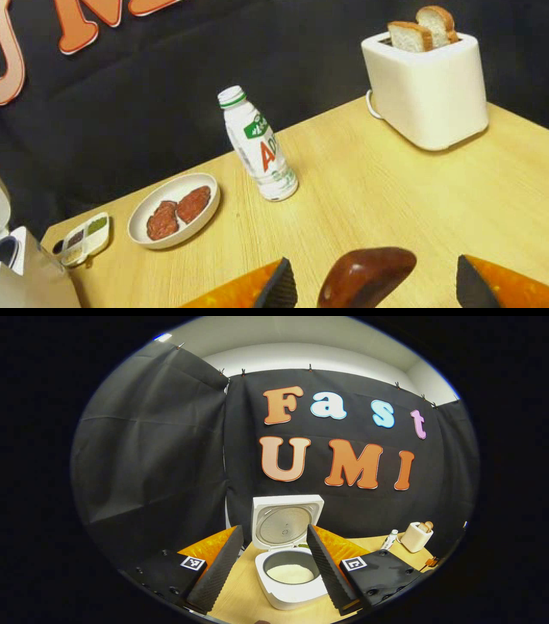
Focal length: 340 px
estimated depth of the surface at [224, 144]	805 millimeters
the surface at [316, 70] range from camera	728 millimeters
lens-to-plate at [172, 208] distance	580 millimeters
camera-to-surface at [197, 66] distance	707 millimeters
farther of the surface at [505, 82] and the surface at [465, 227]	the surface at [505, 82]
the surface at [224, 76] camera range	721 millimeters
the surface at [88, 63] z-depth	684 millimeters
